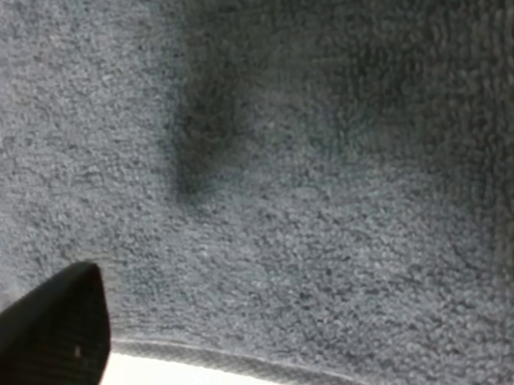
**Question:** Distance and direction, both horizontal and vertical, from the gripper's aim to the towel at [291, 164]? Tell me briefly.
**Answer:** About 0.3 inches to the left and 0.9 inches up.

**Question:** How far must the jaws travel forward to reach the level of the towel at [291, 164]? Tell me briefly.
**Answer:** Still 0.8 inches.

